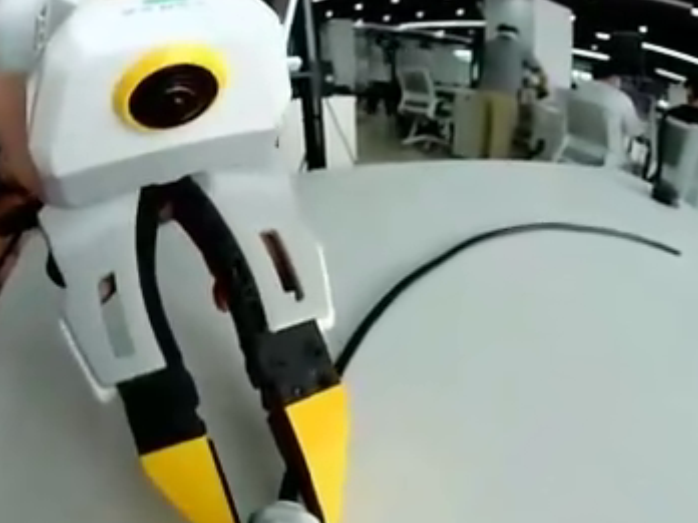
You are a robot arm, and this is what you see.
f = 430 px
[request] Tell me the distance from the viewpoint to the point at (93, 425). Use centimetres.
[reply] 15.7 cm
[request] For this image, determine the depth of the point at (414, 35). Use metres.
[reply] 4.872 m
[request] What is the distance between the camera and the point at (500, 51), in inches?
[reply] 120.2 in
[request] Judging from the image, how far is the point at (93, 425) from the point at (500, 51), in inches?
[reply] 146.5 in
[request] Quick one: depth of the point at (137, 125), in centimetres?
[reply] 9.5 cm
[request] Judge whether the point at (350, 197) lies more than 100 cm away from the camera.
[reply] no
